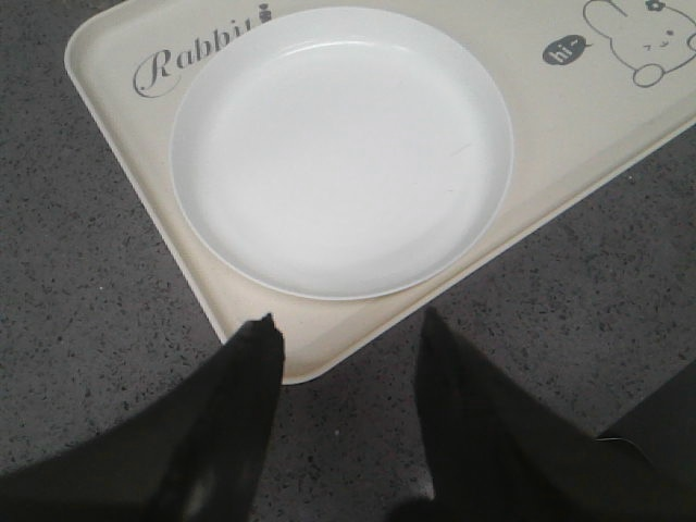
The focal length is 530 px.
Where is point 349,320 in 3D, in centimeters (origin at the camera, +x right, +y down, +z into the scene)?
(0.0, 4.2, 26.6)

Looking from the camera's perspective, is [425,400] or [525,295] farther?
[525,295]

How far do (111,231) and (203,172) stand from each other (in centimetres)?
5.9

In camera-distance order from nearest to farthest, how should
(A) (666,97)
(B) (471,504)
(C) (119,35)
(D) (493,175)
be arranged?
(B) (471,504) < (D) (493,175) < (A) (666,97) < (C) (119,35)

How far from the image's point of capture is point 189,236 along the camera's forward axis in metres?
0.286

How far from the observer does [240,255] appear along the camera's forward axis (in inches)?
11.01

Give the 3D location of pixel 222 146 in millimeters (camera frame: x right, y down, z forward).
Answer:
(-73, -52, 309)

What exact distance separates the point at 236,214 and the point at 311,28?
0.128 m

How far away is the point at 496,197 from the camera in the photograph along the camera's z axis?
0.905ft

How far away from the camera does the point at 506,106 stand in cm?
29.5

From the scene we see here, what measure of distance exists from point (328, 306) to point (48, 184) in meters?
0.176

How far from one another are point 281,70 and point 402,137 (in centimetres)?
8.9

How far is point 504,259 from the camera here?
276 mm

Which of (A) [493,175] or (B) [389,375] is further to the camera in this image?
(A) [493,175]

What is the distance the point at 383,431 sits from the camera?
0.803ft

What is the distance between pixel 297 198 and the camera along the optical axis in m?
0.293

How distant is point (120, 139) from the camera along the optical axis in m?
0.310

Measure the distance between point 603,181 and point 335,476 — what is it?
0.665 ft

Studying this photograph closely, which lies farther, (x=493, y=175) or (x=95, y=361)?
(x=493, y=175)

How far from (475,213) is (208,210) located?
143 mm

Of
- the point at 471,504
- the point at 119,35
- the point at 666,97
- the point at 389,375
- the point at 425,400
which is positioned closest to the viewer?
the point at 471,504

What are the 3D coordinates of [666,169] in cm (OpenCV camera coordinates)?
(17.3, -3.7, 29.3)

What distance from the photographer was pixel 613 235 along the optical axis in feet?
0.916
